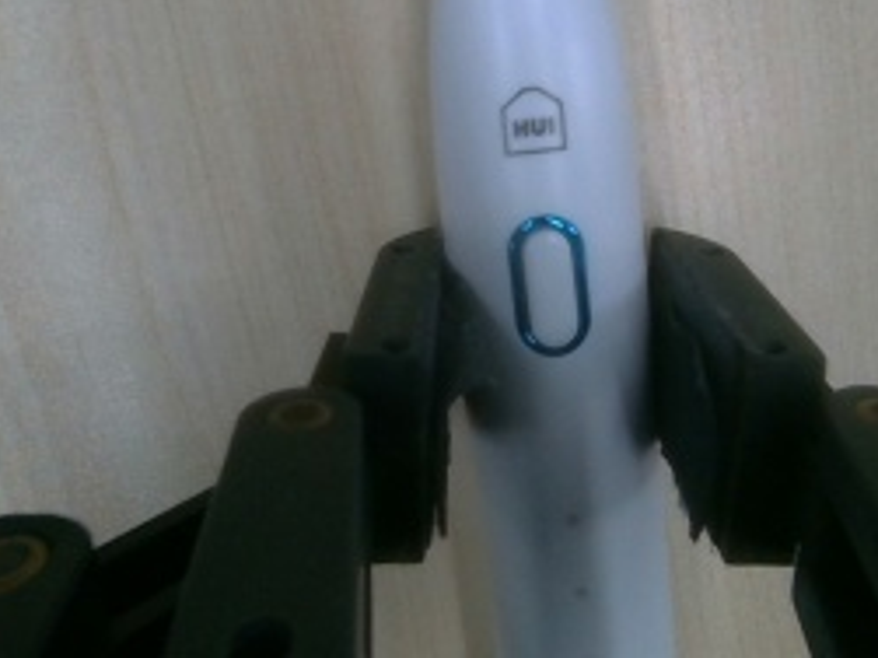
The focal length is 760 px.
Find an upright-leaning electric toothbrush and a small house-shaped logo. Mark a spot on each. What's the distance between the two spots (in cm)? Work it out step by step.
Upright-leaning electric toothbrush: pixel (536, 162), depth ≈ 8.4 cm
Small house-shaped logo: pixel (533, 113), depth ≈ 8.3 cm
Difference in the image plane ≈ 0.5 cm
Depth difference = 8.4 - 8.3 = 0.1 cm
Distance = √(difference in the image plane² + depth difference²) = √(0.5² + 0.1²) = 0.5 cm
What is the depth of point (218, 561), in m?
0.053
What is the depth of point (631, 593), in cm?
9.4
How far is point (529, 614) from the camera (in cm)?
9.5
